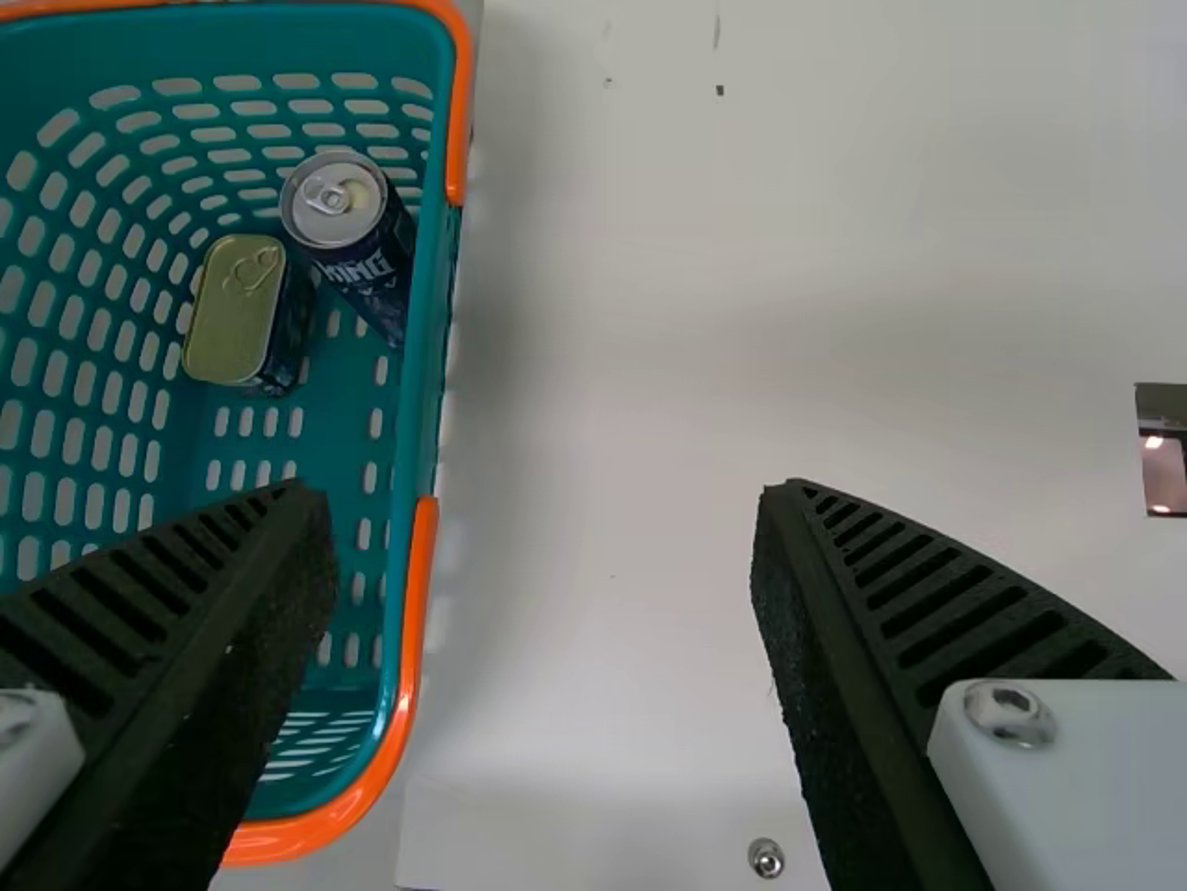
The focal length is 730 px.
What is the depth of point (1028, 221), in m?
0.345
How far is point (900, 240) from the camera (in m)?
0.347
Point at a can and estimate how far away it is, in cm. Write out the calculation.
Pixel: (344, 214)
Endpoints: (323, 276), (407, 212)
Size in the image = √((407 − 323)² + (276 − 212)²) = 106 px
Actual size ≈ 5.4 cm
Distance from the camera = focal length × actual size / size in the image = 730 × 5.4 / 106 = 37.2 cm
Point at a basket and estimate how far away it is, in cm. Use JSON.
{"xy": [162, 129], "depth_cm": 42.1}
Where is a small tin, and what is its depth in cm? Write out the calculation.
Pixel: (253, 305)
Endpoints: (235, 384), (270, 238)
Size in the image = √((270 − 235)² + (384 − 238)²) = 150 px
Actual size ≈ 10.0 cm
Distance from the camera = focal length × actual size / size in the image = 730 × 10.0 / 150 = 48.7 cm
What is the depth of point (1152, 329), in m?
0.329
